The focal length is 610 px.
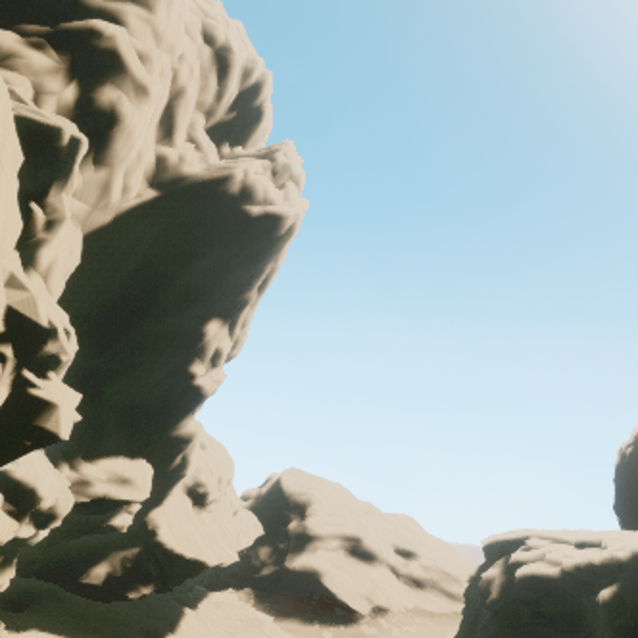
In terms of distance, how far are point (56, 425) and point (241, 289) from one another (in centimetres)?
2407

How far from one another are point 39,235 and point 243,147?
24311 mm

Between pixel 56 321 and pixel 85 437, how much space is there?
18886 millimetres

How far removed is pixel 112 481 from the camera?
115ft

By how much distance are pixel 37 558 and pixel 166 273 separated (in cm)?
2085

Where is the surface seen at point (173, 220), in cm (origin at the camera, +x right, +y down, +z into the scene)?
(-807, -544, 3360)

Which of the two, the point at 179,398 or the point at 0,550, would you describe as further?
the point at 179,398

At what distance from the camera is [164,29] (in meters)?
29.3

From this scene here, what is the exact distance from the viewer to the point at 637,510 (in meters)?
56.6

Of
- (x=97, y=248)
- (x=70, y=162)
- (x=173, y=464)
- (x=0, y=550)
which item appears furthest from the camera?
(x=173, y=464)

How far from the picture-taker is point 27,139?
1731 centimetres

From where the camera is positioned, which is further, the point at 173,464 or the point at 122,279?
the point at 173,464

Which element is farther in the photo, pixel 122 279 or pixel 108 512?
pixel 108 512

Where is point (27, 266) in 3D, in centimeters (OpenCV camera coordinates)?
(-1024, -185, 2121)

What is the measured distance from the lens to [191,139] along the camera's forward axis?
35011 mm

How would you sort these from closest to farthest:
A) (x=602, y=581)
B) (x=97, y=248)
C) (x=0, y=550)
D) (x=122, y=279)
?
(x=0, y=550) → (x=97, y=248) → (x=122, y=279) → (x=602, y=581)

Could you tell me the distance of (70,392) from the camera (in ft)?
64.2

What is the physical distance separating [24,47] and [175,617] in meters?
39.0

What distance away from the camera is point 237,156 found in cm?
4002

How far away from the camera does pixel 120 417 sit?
38033mm

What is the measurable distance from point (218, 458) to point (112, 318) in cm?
2327

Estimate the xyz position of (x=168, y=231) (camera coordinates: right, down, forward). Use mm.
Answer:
(-8400, -4812, 33645)

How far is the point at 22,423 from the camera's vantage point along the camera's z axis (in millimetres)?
17782
